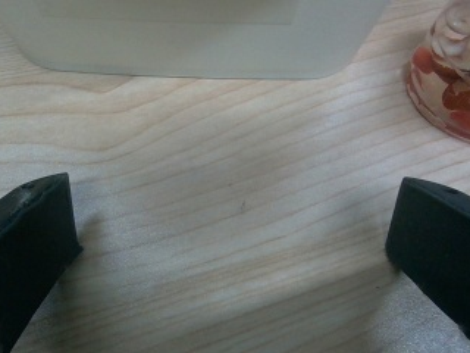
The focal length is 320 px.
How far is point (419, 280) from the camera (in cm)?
7.6
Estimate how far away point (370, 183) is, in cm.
10.4
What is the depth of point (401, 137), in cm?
11.1
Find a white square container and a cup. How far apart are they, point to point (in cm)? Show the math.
White square container: at (200, 38), depth ~ 10.3 cm
Cup: at (458, 78), depth ~ 10.2 cm
Gap across the image ~ 8.4 cm
Depth gap = 10.3 - 10.2 = 0.1 cm
Straight-line distance = sqrt(gap across the image**2 + depth gap**2) = sqrt(8.4**2 + 0.1**2) = 8.4 cm
